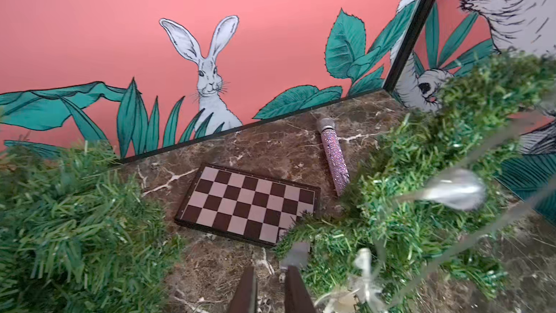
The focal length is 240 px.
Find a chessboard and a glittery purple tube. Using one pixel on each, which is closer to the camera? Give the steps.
Chessboard: pixel (248, 208), depth ≈ 50.3 cm
Glittery purple tube: pixel (335, 155), depth ≈ 60.8 cm
Comparison: 50.3 < 60.8
Answer: chessboard
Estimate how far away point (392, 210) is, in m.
0.205
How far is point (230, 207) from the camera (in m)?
0.501
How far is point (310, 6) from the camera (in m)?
0.609
